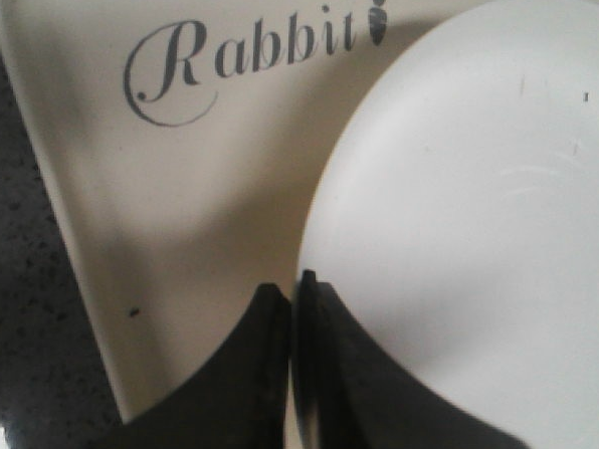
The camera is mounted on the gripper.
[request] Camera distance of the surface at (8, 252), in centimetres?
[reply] The z-distance from the camera to the surface at (8, 252) is 13.9 cm.
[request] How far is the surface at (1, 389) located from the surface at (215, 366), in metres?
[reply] The straight-line distance between the surface at (1, 389) and the surface at (215, 366) is 0.090 m.
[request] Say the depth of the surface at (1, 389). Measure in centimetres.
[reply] The distance between the lens and the surface at (1, 389) is 13.6 cm.
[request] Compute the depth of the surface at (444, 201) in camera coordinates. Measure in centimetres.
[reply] The camera sees the surface at (444, 201) at a depth of 17.4 cm.
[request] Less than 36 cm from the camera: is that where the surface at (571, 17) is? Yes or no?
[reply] yes
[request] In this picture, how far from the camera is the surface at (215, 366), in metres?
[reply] The camera is separated from the surface at (215, 366) by 0.081 m.
